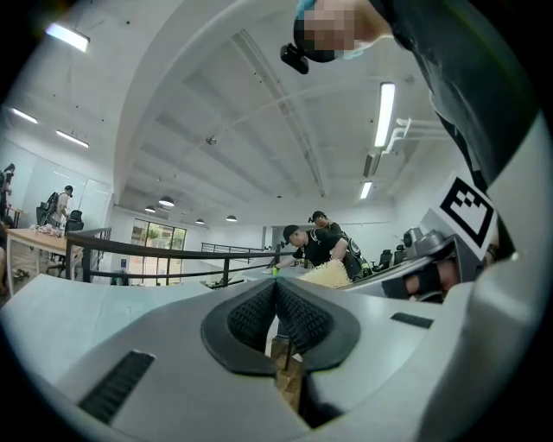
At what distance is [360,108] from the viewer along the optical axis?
1.68 m

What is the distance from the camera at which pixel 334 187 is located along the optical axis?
4.87 metres

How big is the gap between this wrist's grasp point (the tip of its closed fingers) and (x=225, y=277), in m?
1.69

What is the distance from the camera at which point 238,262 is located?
5.57 meters

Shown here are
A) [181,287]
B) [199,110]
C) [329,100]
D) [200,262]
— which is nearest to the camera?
[181,287]

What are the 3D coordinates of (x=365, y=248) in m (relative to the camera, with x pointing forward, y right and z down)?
(4.446, 3.507, 1.233)

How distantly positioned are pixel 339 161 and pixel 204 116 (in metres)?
3.62

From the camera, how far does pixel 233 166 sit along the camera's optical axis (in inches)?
157.87

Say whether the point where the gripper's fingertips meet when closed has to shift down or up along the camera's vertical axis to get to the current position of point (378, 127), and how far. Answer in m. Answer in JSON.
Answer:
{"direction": "up", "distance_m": 1.431}

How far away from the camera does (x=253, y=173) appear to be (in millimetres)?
4481

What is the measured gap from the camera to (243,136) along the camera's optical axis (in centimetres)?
270.6

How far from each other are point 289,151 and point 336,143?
122.6 cm

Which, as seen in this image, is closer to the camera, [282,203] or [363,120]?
[363,120]

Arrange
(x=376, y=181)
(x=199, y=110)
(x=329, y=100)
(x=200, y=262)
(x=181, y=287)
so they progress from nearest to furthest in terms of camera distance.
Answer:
(x=181, y=287) < (x=329, y=100) < (x=199, y=110) < (x=376, y=181) < (x=200, y=262)

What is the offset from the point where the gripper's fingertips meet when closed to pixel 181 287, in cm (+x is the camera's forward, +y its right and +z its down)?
(68.6, -73.7, 49.5)

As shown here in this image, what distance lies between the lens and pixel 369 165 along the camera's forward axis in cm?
228.3

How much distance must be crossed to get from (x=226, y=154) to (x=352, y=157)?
3.60 meters

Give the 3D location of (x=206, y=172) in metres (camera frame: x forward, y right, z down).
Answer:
(4.230, -2.477, -1.616)

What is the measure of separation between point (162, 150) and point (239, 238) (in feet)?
15.42

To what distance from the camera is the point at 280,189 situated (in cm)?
561.2

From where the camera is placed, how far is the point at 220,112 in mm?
2097

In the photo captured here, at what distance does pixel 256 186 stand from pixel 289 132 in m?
2.82

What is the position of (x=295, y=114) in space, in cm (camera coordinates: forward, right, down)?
(199.8, 36.9, -188.0)

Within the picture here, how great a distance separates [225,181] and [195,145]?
2049 millimetres

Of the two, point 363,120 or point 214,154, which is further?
point 214,154

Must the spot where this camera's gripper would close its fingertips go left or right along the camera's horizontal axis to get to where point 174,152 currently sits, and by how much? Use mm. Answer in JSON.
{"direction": "left", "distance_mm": 3017}
